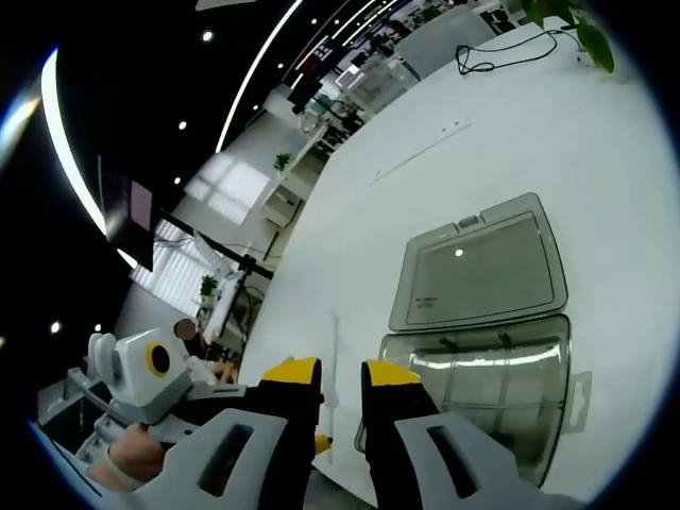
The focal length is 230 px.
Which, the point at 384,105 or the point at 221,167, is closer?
the point at 384,105

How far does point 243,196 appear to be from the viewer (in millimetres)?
4835

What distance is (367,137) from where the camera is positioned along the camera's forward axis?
0.81 m

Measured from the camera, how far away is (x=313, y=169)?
398.0 centimetres

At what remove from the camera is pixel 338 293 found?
40.1cm

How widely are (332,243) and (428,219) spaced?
27.8 cm

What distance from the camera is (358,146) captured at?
0.84 m

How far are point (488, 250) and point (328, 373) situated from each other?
27.0 cm

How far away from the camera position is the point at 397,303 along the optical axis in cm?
22.7

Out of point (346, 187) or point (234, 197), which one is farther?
point (234, 197)

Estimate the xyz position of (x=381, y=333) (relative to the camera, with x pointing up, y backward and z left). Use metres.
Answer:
(-0.092, -0.271, -0.052)

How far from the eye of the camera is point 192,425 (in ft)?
0.35

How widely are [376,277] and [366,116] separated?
1916mm

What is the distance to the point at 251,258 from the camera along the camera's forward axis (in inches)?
38.59

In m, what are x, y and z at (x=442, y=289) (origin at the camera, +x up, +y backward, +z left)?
(-0.029, -0.201, -0.098)

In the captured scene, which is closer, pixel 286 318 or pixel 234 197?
pixel 286 318

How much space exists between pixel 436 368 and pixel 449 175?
28.1cm

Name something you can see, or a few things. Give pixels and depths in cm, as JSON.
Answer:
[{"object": "box lid", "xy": [478, 267], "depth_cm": 18.0}]
